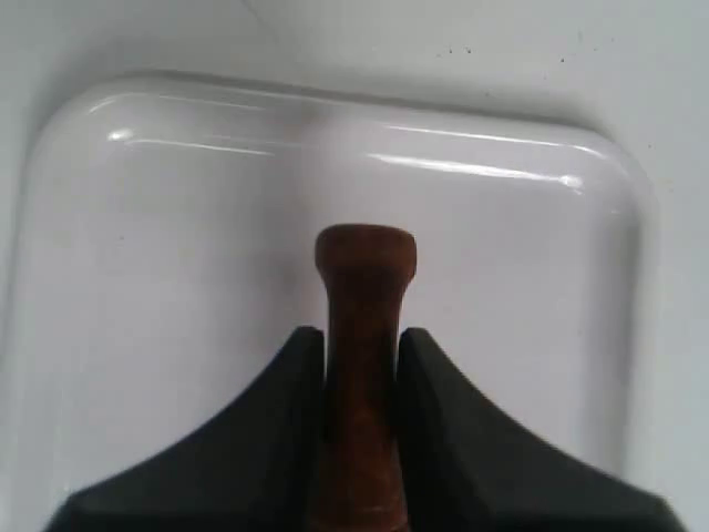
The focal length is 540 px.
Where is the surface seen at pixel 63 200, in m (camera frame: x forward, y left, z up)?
(0.172, 0.090, 0.014)

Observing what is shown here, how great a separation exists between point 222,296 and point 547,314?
0.110 meters

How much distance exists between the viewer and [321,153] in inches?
7.09

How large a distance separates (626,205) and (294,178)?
4.55 inches

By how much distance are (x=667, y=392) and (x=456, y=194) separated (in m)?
0.102

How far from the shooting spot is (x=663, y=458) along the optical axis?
19.3 centimetres

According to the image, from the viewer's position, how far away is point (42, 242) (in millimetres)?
171

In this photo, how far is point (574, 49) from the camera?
0.628 ft

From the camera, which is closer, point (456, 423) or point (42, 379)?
point (456, 423)

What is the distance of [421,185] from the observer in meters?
0.184

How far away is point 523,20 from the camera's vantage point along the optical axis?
18.9cm

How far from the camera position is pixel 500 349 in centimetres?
18.6

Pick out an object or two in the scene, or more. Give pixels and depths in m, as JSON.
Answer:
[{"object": "pestle", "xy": [365, 300], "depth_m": 0.114}, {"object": "tray", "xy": [167, 222], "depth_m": 0.176}]

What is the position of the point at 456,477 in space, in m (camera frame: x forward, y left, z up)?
(0.062, -0.012, -0.026)

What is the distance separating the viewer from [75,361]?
17.2cm

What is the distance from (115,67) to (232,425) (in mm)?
140

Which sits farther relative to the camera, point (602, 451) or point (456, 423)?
point (602, 451)
